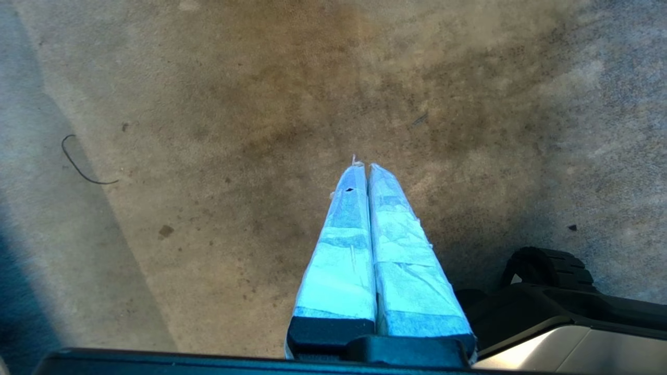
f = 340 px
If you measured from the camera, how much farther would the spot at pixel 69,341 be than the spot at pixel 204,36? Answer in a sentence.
Along the optical axis, the spot at pixel 69,341 lies beyond the spot at pixel 204,36 by 122 mm.
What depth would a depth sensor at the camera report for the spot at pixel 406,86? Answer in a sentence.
The camera sees the spot at pixel 406,86 at a depth of 498 mm.
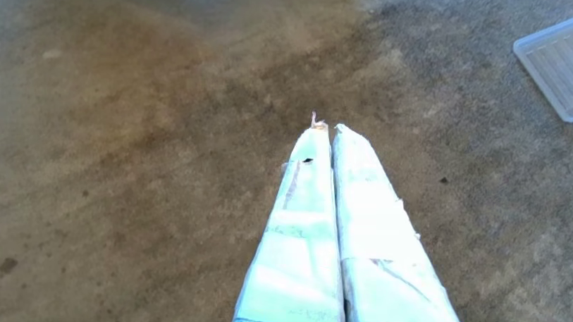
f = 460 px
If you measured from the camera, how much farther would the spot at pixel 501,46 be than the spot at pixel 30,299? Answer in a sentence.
Along the optical axis, the spot at pixel 501,46 lies beyond the spot at pixel 30,299 by 248 mm.
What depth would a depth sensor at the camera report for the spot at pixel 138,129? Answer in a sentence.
The camera sees the spot at pixel 138,129 at a depth of 725 mm.
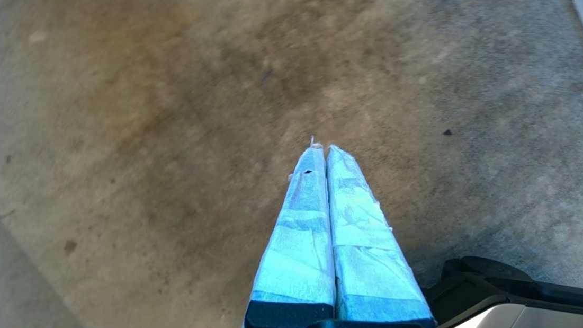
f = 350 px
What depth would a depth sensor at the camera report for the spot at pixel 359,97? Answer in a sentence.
The camera sees the spot at pixel 359,97 at a depth of 566 mm.
